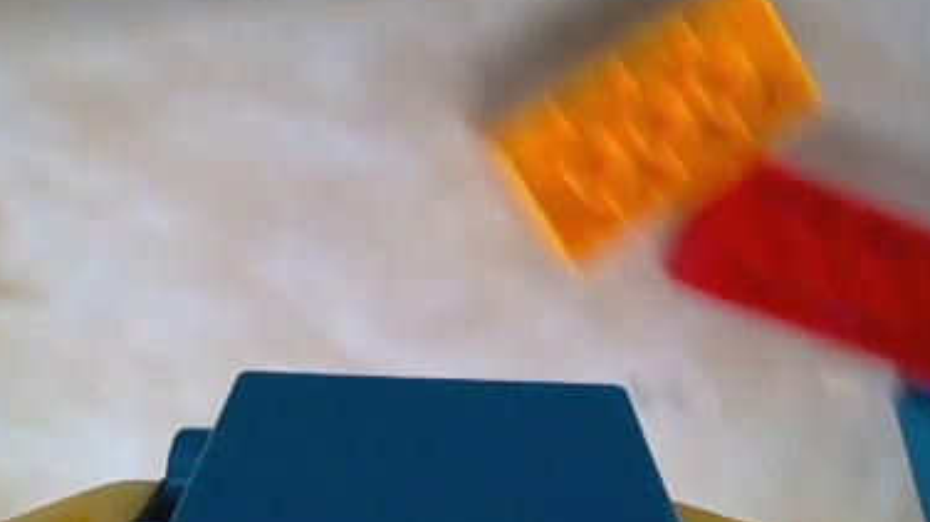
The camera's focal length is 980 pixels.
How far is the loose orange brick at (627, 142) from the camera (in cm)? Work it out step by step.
Physical span ≈ 6.3 cm
Opposite edges: (530, 208), (788, 36)
Span in pixels = √((788 - 530)² + (208 - 36)²) = 310 px
Distance from the camera = focal length · physical span / span in pixels = 980 · 6.3 / 310 = 19.9 cm
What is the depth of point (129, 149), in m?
0.203
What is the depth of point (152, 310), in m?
0.207
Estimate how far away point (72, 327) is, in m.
0.205
